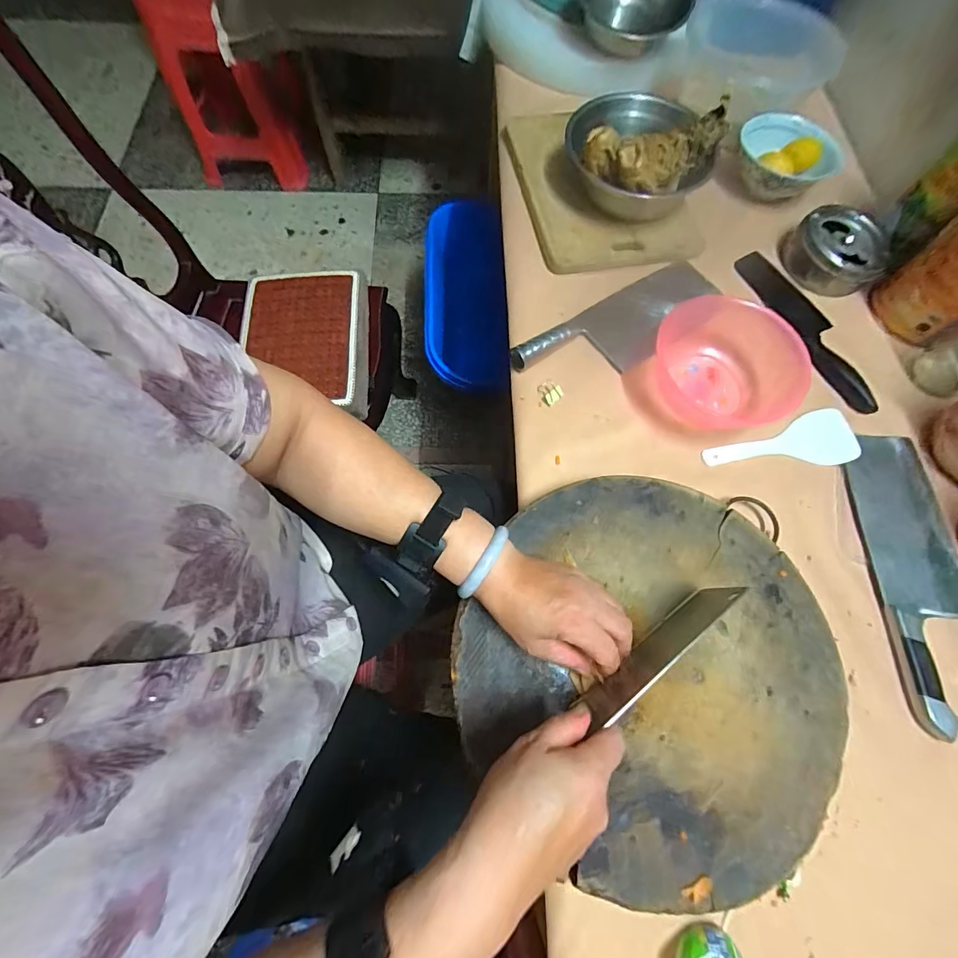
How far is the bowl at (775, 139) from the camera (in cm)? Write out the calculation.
Edge pixels: (738, 157), (843, 157)
Physical size ≈ 16.5 cm
Size in pixels = 843 - 738 = 105 px
Focal length ≈ 420 px
Distance = focal length × physical size / size in pixels = 420 × 16.5 / 105 = 66.0 cm
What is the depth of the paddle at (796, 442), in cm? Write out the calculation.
Edge pixels: (701, 452), (860, 451)
Physical size ≈ 19.4 cm
Size in pixels = √((860 - 701)² + (452 - 451)²) = 159 px
Distance = focal length × physical size / size in pixels = 420 × 19.4 / 159 = 51.2 cm
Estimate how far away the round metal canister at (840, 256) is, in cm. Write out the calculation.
Edge pixels: (777, 250), (889, 250)
Physical size ≈ 16.1 cm
Size in pixels = 889 - 777 = 112 px
Distance = focal length × physical size / size in pixels = 420 × 16.1 / 112 = 60.4 cm
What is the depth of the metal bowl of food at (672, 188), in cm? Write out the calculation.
Edge pixels: (565, 130), (728, 130)
Physical size ≈ 23.4 cm
Size in pixels = 728 - 565 = 163 px
Distance = focal length × physical size / size in pixels = 420 × 23.4 / 163 = 60.3 cm
